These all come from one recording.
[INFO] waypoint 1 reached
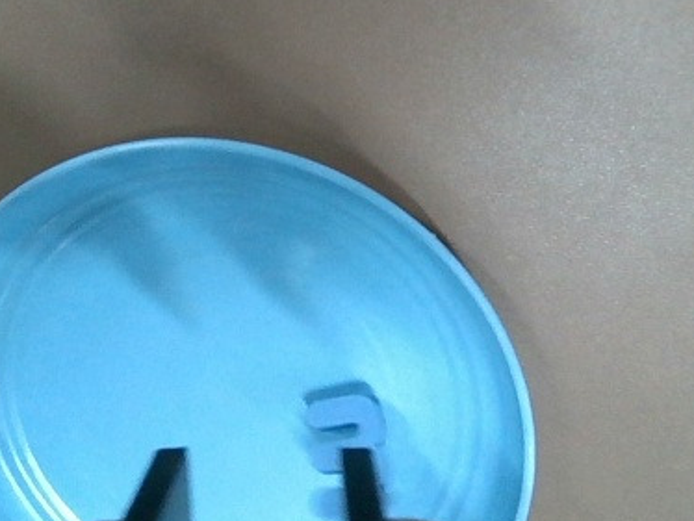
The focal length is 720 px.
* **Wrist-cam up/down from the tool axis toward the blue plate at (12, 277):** up
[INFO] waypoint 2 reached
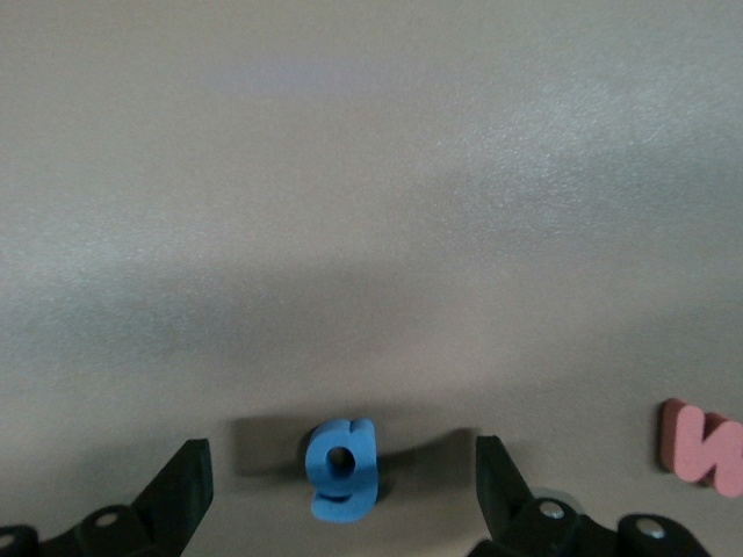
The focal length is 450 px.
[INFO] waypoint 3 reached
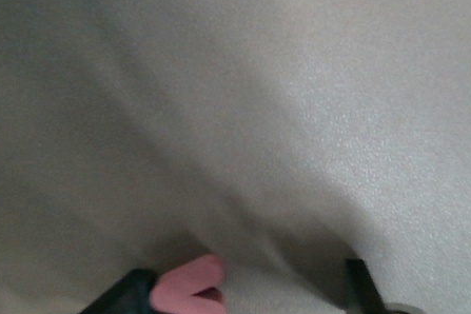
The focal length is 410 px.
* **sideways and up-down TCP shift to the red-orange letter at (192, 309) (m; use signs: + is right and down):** [-0.018, +0.002]
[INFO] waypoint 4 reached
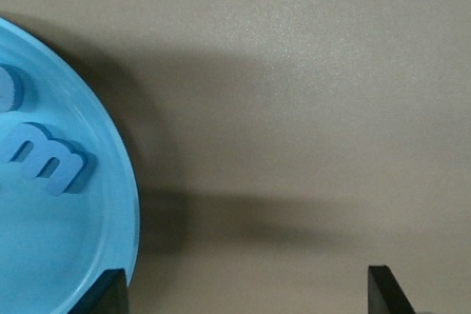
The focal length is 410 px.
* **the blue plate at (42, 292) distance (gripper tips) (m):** 0.119
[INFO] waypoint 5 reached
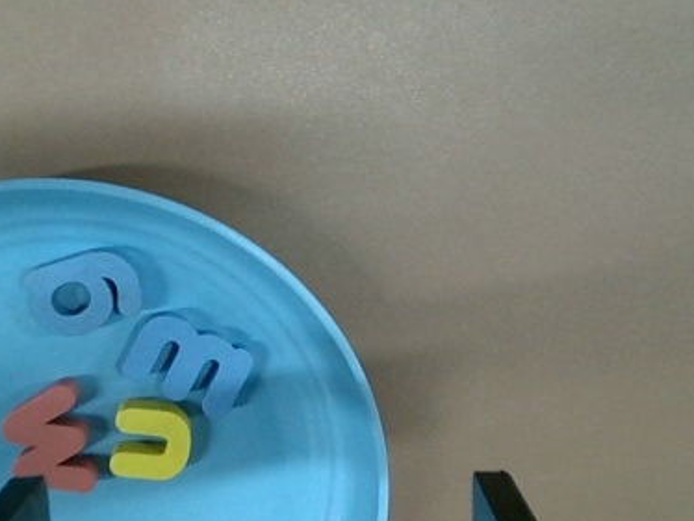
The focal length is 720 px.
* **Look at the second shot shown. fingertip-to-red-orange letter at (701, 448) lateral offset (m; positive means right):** +0.119
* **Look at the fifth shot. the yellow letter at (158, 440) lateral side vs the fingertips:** left
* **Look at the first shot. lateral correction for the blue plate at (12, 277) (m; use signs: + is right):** -0.085
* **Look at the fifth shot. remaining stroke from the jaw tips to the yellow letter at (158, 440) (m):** 0.066
